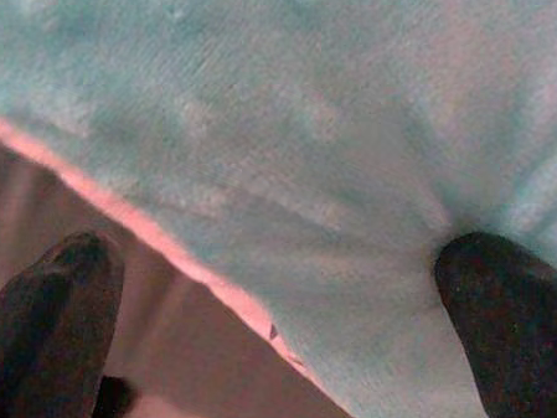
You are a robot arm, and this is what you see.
Depth estimate for the spot at pixel (264, 277), please. [inches] Leave out the unit. 3.9
Can you estimate how far the spot at pixel (553, 67) is from the spot at pixel (264, 277)? [inches] Leave out the unit. 2.5
How far away does the spot at pixel (209, 82) sit from the point where this was shot? [inches] Leave out the unit. 3.1
the depth at the spot at pixel (174, 6)? [inches] Leave out the unit. 2.9
